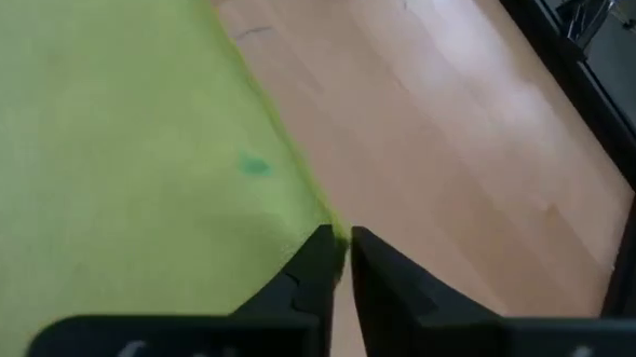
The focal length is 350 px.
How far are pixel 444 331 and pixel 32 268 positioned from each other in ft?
0.437

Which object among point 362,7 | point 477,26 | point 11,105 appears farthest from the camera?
point 477,26

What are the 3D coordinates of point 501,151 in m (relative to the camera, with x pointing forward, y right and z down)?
(0.250, 0.130, -0.019)

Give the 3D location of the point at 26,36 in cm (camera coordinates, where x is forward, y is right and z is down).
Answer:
(13.0, -11.0, -5.4)

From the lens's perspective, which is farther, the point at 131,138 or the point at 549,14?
the point at 549,14

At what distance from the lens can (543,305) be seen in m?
0.239

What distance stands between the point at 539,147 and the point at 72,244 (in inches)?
11.92

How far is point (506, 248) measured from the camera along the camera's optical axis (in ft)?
0.762

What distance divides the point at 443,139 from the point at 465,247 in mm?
68

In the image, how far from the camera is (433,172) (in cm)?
21.4

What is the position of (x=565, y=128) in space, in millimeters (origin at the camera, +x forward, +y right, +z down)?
(296, 207, -42)

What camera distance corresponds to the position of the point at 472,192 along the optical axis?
22.7cm

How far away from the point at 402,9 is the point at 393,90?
0.204ft

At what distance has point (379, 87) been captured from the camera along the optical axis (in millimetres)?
208

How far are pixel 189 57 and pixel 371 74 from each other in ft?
0.337

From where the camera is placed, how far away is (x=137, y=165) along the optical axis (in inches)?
5.45

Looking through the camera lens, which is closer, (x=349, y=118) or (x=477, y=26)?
(x=349, y=118)

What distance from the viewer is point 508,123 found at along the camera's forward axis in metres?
0.260

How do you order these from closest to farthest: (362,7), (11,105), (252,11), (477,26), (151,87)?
(11,105) → (151,87) → (252,11) → (362,7) → (477,26)

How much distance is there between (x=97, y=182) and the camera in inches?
5.14

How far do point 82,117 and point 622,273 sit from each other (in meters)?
0.370

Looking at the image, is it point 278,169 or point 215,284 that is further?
point 278,169

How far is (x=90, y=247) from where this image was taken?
0.411 feet
